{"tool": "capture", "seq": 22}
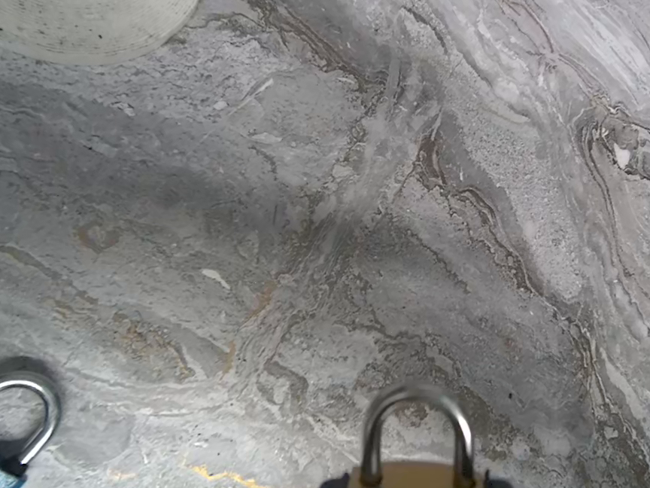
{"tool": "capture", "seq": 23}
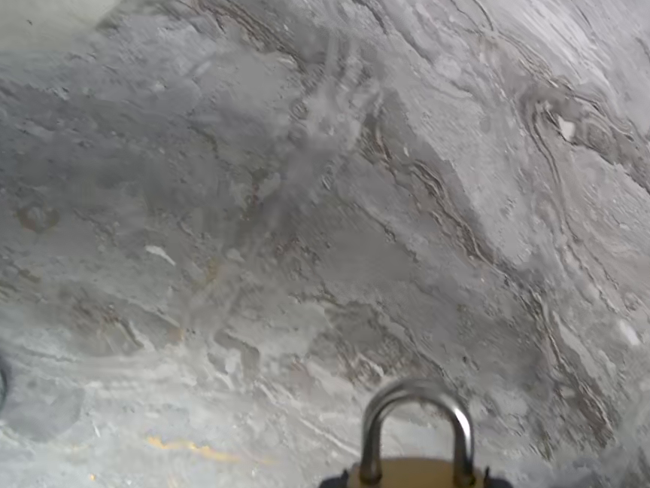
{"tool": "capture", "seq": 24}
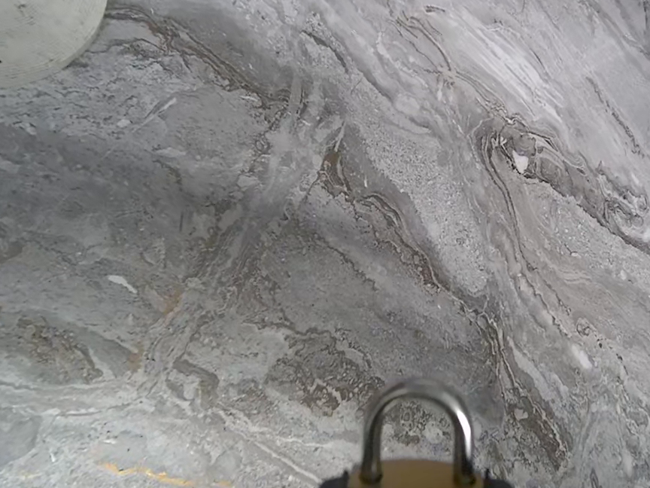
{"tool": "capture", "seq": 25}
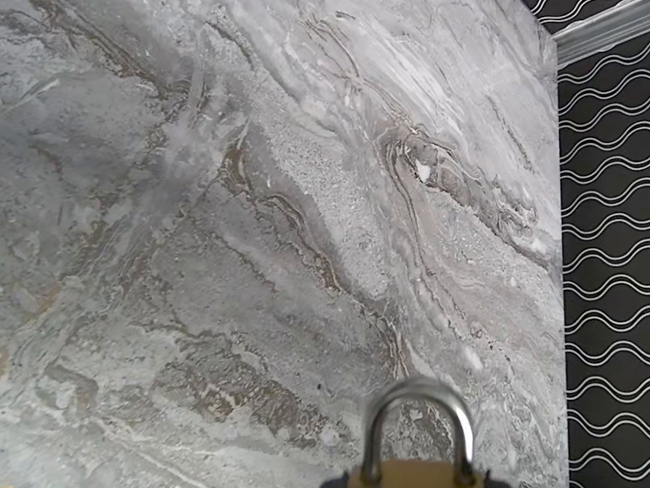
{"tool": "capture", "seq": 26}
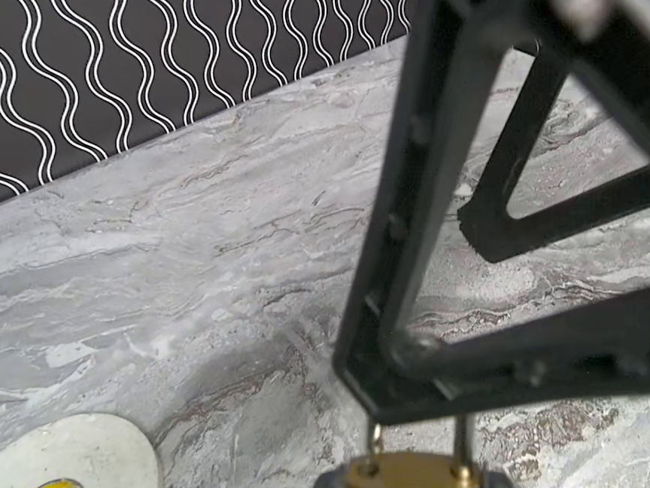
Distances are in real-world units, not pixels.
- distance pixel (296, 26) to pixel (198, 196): 29.9 cm
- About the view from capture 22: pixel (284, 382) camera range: 26.3 cm
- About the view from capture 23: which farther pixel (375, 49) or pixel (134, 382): pixel (375, 49)
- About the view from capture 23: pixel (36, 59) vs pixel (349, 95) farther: pixel (349, 95)
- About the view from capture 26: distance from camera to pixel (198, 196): 53.9 cm
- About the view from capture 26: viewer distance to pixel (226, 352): 39.9 cm
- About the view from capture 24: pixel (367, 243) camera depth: 34.9 cm
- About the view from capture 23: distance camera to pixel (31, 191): 24.9 cm
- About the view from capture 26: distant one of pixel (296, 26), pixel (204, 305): pixel (296, 26)
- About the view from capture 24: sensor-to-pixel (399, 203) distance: 36.6 cm
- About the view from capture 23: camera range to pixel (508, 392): 34.6 cm
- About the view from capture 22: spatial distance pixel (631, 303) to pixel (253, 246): 30.3 cm
